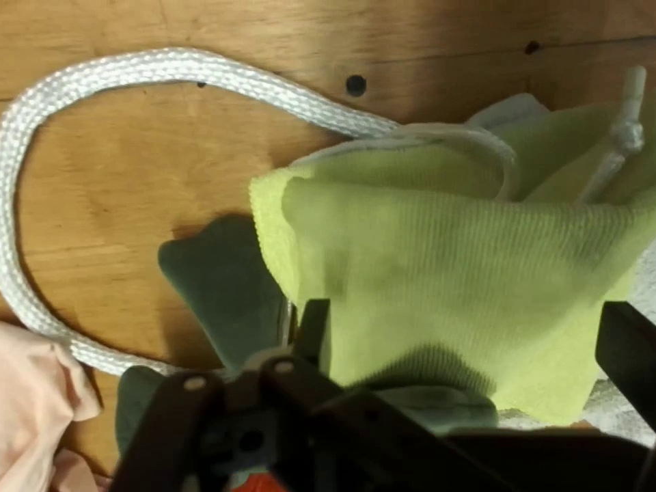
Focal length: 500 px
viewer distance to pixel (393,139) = 22.6 centimeters
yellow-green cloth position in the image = (480,266)
